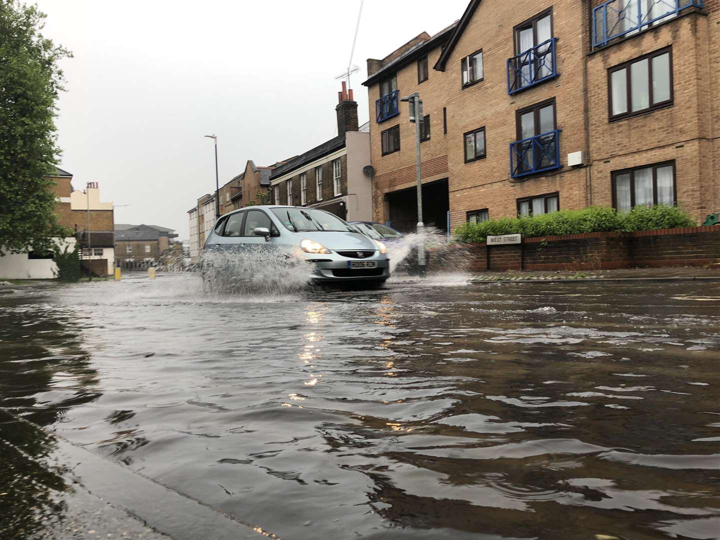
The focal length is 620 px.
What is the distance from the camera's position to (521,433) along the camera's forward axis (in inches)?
88.3

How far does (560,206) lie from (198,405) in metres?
19.4

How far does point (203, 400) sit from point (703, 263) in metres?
13.3

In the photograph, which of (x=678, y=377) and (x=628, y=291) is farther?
(x=628, y=291)

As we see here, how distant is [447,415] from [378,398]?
0.45 m

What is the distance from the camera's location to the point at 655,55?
1734cm

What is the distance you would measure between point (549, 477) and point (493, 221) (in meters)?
17.6

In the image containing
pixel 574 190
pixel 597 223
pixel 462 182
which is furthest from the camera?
pixel 462 182

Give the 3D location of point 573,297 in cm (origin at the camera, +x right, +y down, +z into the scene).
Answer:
(295, 38, 852)

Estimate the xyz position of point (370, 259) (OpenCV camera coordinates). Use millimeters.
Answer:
(187, -178, 10734)

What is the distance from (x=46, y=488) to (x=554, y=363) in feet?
8.93

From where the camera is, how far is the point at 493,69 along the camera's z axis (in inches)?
927

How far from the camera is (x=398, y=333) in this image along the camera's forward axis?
524cm

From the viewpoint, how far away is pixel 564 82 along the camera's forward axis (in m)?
20.3

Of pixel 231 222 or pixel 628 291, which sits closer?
pixel 628 291

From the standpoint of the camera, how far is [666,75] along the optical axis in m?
17.1

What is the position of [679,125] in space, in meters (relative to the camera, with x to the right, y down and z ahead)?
(8.60, -3.89, 16.58)

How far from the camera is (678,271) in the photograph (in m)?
12.6

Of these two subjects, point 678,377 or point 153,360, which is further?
point 153,360

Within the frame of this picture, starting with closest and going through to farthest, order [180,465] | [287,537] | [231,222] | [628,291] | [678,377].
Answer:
1. [287,537]
2. [180,465]
3. [678,377]
4. [628,291]
5. [231,222]

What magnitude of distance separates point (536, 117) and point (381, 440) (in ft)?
69.6

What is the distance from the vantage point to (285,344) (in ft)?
15.8

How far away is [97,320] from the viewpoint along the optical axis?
776 cm
